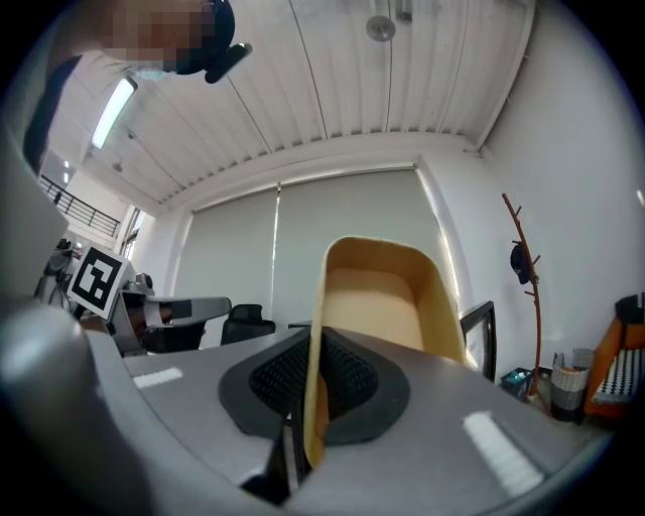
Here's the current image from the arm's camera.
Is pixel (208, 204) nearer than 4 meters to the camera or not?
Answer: yes
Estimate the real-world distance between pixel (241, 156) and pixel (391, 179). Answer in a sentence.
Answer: Pixel (241, 156) and pixel (391, 179) are 202 centimeters apart.
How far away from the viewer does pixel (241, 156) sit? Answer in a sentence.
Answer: The distance between the lens and pixel (241, 156) is 178 centimeters.
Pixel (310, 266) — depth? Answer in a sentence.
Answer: Measured from the camera, pixel (310, 266) is 154 centimeters away.
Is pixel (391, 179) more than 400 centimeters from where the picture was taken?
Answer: no
